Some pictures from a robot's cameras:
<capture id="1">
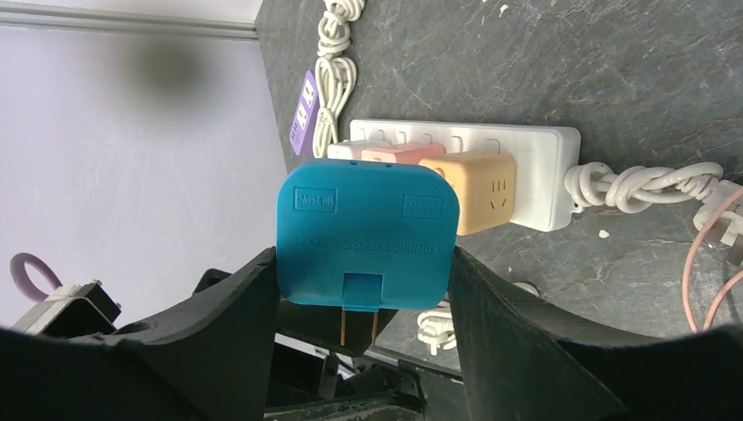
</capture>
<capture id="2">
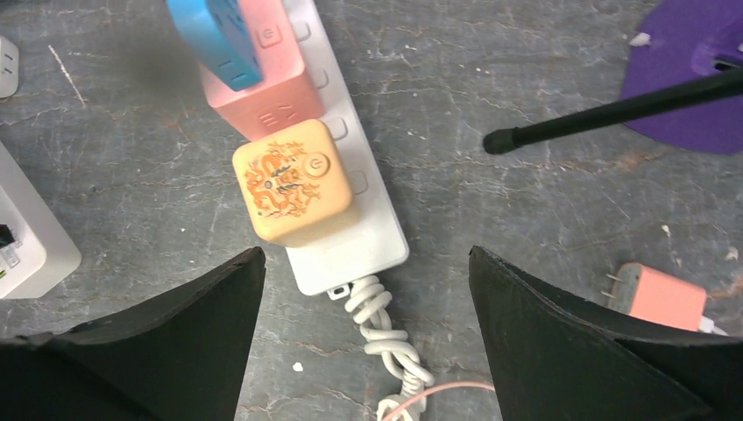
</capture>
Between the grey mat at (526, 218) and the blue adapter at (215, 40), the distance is 233 mm.
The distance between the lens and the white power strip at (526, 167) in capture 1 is 295 mm.
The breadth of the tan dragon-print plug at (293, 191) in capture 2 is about 55 mm.
